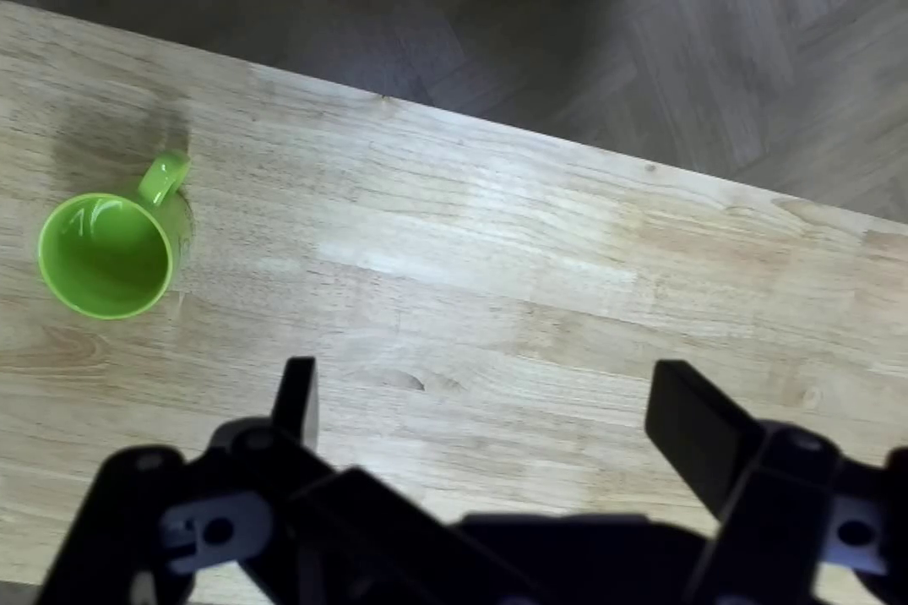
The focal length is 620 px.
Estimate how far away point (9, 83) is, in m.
0.454
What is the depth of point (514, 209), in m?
0.518
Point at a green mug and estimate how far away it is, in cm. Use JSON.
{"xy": [114, 233], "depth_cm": 48.8}
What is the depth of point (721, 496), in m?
0.129
